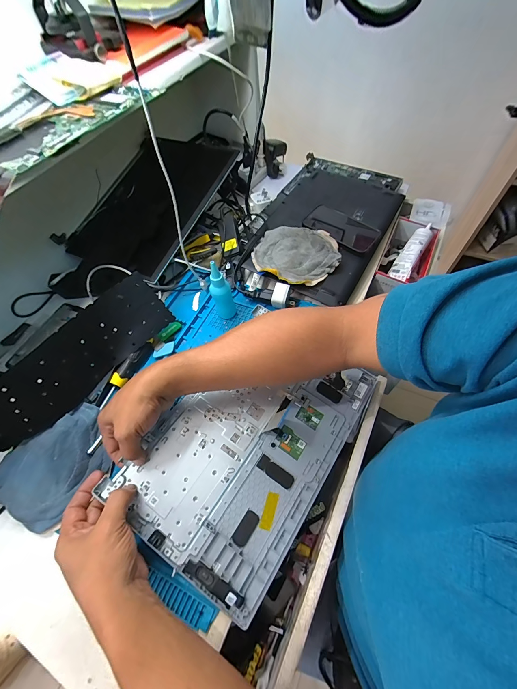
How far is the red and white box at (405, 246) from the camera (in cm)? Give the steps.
Opposite edges: (422, 224), (397, 282)
True size: about 13.7 cm
Apparent size = sqrt((422 - 397)^2 + (282 - 224)^2) = 63 px
Focal length: about 280 px
Distance from the camera = focal length * true size / apparent size = 280 * 13.7 / 63 = 60.9 cm
